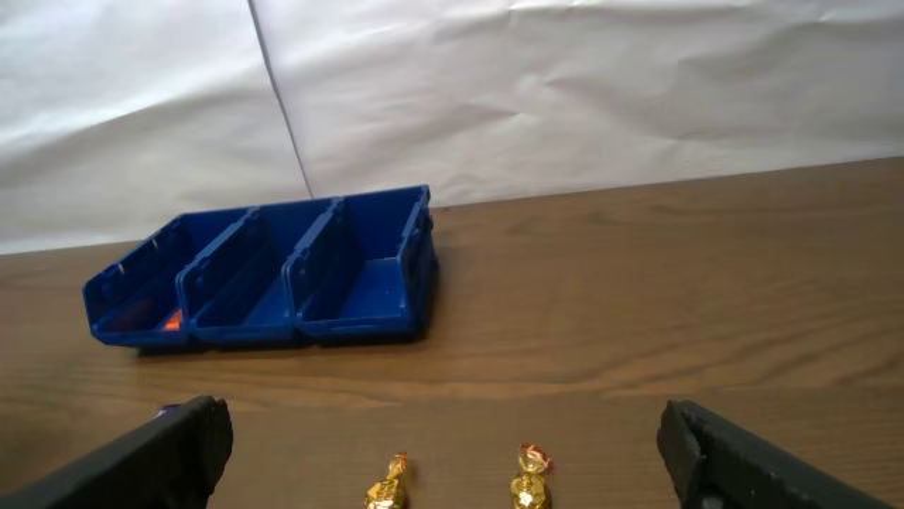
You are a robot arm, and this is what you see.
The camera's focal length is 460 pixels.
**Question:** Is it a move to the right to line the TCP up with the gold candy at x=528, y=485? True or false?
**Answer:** true

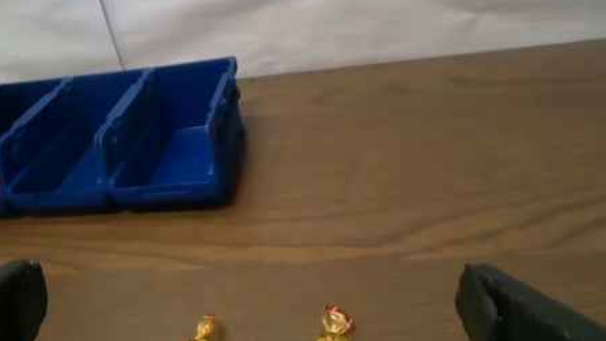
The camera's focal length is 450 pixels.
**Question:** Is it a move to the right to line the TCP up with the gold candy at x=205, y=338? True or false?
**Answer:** false

